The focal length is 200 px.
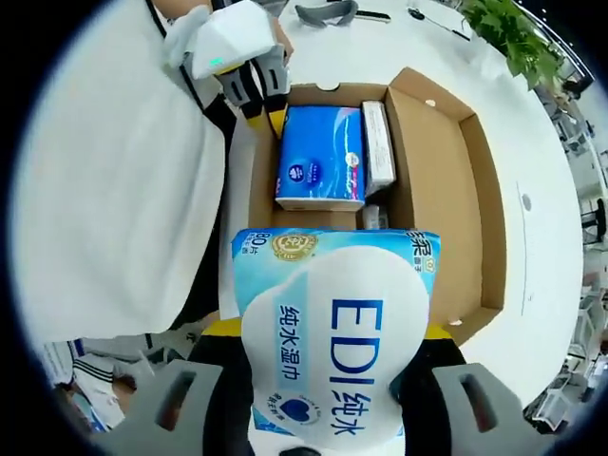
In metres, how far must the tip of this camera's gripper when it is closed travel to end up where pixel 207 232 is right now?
0.132

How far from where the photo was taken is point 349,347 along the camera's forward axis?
6.4cm

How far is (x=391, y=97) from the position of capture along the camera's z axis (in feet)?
0.607

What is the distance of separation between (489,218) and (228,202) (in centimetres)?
37.1

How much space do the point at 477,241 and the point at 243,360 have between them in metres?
0.280

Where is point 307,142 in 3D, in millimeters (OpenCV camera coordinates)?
(-13, -104, 214)

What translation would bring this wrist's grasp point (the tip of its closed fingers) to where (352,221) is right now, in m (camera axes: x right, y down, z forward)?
(0.033, -0.069, 0.129)

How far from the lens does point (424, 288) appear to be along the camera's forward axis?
66 mm

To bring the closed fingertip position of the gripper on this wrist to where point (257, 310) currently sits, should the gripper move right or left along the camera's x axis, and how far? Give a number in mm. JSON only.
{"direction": "left", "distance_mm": 35}

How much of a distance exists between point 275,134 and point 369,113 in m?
0.123

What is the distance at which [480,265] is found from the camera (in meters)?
0.204

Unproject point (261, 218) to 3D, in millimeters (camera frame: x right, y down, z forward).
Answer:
(-59, -15, 205)

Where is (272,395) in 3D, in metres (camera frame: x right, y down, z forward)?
(-0.020, 0.071, 0.064)

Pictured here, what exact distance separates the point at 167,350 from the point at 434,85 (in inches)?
52.26

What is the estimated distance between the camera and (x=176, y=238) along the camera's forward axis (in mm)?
136

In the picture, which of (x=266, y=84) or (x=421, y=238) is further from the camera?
(x=266, y=84)

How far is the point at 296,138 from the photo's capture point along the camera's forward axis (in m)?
0.216

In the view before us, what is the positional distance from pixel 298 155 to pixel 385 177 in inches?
3.83

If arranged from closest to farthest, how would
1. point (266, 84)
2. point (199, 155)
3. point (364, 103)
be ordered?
point (199, 155), point (266, 84), point (364, 103)

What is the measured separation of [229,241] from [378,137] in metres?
0.236

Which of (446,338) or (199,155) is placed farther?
(199,155)

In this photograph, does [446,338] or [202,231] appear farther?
[202,231]

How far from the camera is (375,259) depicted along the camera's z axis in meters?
0.069

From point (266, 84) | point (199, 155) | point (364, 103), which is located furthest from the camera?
point (364, 103)

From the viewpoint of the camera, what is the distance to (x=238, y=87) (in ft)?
0.540

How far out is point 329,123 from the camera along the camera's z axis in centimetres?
21.7

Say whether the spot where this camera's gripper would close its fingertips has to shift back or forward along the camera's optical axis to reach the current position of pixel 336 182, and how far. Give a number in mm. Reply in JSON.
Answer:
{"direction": "forward", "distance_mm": 79}
